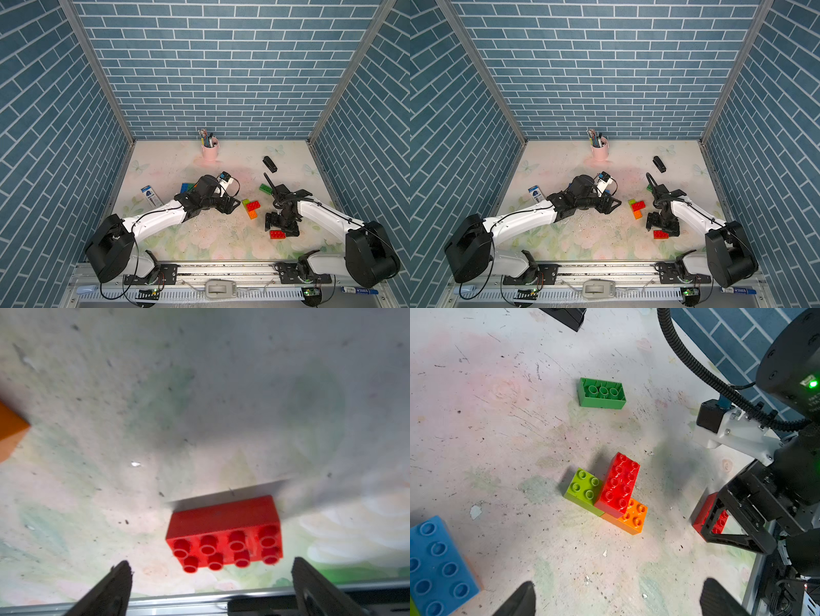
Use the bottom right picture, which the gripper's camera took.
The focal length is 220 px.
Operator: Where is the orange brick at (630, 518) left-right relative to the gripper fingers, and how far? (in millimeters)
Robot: Right by 14 millimeters
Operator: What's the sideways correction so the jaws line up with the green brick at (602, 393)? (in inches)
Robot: Left by 1 inch
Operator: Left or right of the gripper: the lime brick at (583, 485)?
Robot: Left
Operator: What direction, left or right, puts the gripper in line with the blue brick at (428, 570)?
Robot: Left
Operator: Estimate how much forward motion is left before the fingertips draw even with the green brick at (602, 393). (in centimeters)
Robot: 24 centimeters
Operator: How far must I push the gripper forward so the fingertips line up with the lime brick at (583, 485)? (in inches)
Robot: 6 inches
